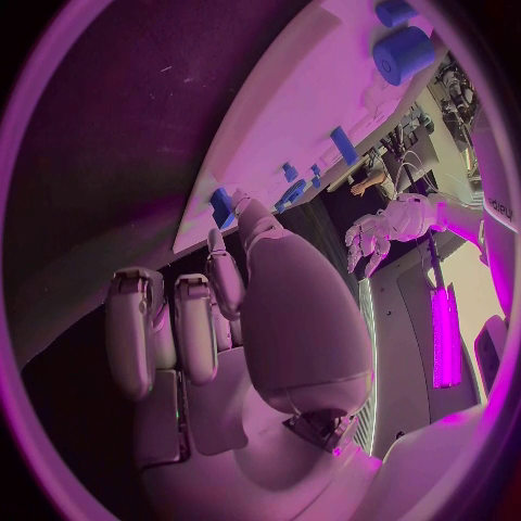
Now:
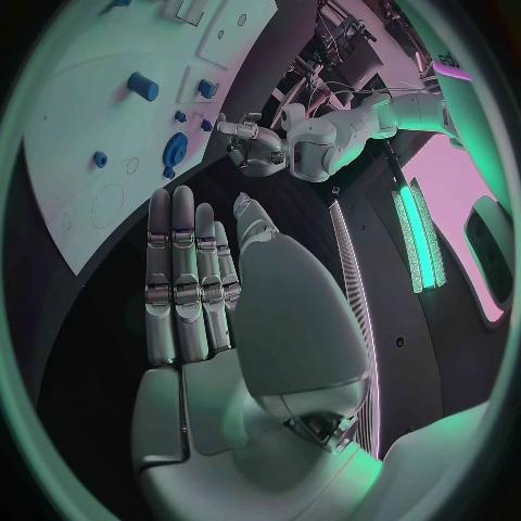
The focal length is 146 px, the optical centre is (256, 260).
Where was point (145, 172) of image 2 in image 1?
[272, 197]
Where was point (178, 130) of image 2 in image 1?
[305, 178]
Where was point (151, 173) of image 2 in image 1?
[272, 200]
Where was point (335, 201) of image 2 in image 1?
[367, 278]
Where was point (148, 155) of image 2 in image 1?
[283, 186]
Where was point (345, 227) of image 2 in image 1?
[371, 307]
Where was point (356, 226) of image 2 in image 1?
[382, 309]
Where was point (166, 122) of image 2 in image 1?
[307, 168]
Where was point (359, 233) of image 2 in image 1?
[384, 318]
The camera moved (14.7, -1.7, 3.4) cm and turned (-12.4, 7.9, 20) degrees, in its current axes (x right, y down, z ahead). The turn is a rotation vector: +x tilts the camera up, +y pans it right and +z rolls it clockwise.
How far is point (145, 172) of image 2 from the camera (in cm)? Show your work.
In image 1: (272, 197)
Lens distortion: too large to triangulate
Estimated depth ≈ 19.4 cm
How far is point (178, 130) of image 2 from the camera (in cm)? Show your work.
In image 1: (305, 178)
Lens distortion: too large to triangulate
Estimated depth ≈ 21.0 cm
